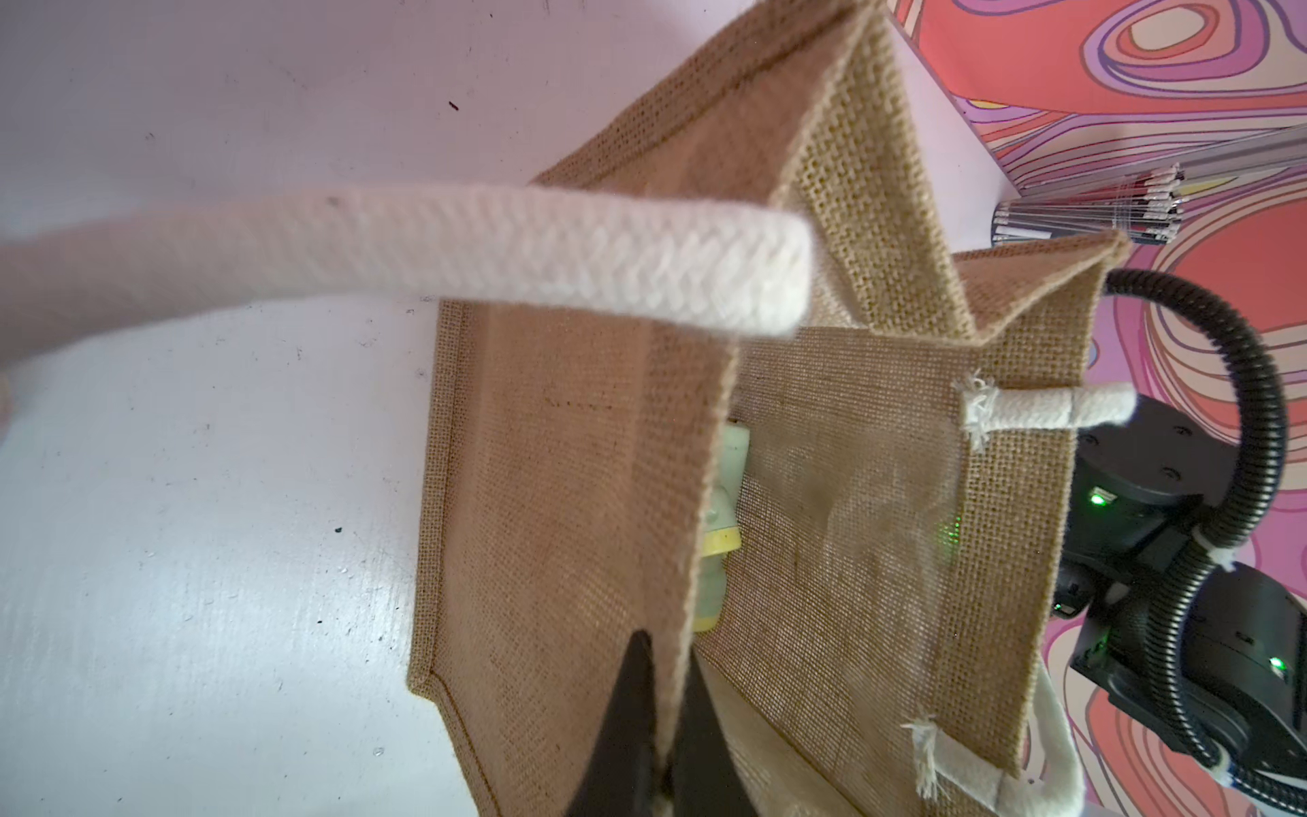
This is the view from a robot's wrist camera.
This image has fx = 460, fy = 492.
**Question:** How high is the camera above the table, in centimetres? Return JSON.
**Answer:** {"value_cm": 27.4}

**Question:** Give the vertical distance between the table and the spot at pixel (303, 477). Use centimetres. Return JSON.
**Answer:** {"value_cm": 0.0}

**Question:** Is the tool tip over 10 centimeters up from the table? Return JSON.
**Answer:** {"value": true}

